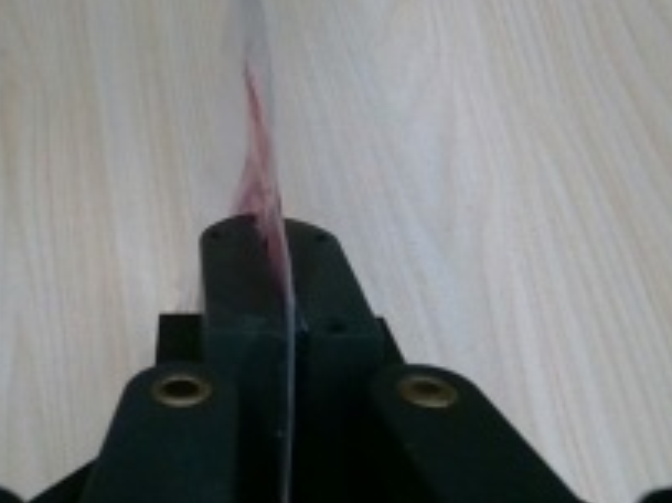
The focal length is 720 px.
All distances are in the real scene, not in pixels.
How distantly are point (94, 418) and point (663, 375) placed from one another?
0.224 meters

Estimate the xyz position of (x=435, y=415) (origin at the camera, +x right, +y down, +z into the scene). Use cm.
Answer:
(0.9, 1.6, 7.2)

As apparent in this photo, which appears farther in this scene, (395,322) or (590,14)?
(590,14)

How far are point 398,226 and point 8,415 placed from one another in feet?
0.550

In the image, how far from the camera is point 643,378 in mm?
313

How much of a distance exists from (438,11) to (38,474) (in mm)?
256

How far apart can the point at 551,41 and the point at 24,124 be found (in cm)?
23.5

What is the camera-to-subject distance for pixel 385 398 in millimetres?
74

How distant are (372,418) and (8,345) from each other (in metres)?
0.214

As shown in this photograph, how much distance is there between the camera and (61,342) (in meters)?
0.254

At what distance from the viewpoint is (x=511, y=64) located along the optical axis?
1.102 feet

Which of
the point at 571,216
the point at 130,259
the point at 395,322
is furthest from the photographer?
the point at 571,216

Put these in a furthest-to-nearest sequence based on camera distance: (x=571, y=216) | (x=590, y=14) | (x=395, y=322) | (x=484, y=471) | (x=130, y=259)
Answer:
(x=590, y=14) > (x=571, y=216) > (x=395, y=322) > (x=130, y=259) > (x=484, y=471)

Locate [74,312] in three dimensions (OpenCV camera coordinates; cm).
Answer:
(-9.8, 2.3, 25.8)

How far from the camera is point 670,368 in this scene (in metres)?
0.317

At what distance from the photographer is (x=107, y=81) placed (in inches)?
11.17

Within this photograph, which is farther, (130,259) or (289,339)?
(130,259)

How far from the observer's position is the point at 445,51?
0.329 meters

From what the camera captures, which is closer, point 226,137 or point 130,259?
point 130,259

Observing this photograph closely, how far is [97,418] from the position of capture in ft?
0.824

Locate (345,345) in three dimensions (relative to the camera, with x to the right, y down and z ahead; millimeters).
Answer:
(1, 10, 81)

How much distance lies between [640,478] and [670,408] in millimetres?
31

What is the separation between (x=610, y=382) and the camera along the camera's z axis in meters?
0.308
